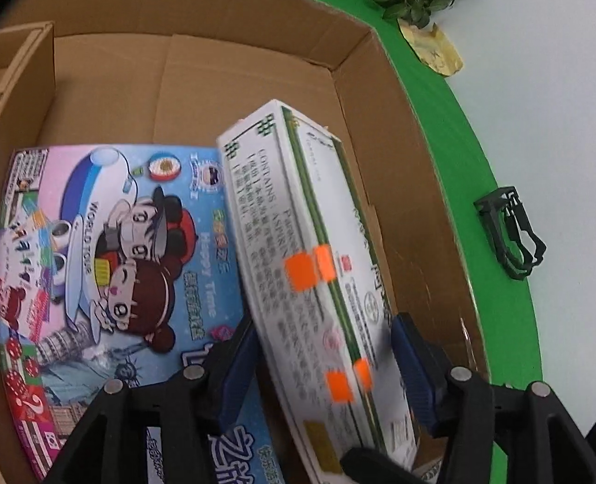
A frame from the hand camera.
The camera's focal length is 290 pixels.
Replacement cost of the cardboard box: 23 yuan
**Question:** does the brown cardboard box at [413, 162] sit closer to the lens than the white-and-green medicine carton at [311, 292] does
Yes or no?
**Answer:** No

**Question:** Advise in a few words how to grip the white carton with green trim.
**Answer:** Grip its sides gently, without crushing

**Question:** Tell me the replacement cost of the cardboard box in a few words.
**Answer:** 23 yuan

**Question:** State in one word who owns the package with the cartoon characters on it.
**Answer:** Unknown

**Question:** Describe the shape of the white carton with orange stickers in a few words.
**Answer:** A long rectangular box

